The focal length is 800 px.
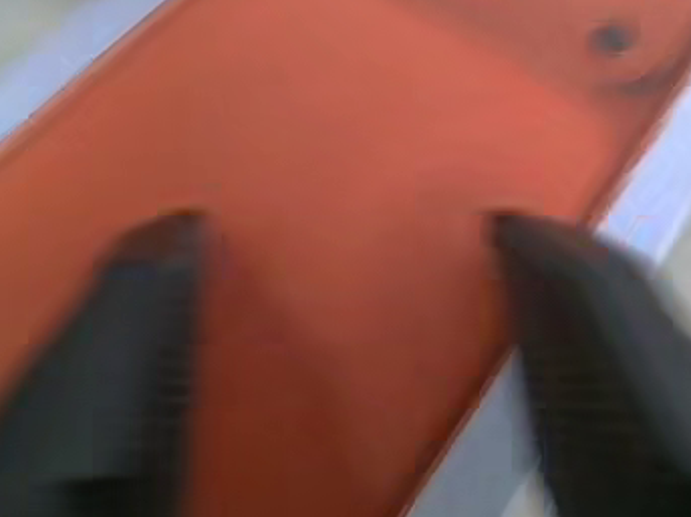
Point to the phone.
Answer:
[307, 141]

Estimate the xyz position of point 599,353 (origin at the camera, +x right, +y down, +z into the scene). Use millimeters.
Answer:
(22, 8, 73)

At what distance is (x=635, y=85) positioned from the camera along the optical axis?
137 millimetres

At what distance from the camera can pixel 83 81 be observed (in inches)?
5.01

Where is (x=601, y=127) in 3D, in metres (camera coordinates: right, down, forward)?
(0.042, -0.022, 0.132)

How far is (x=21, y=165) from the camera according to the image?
10.8 centimetres

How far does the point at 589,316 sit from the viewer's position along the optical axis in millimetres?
75

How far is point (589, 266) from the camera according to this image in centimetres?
8.0

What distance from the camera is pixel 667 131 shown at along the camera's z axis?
138mm

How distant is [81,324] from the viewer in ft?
0.23

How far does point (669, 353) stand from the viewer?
71mm
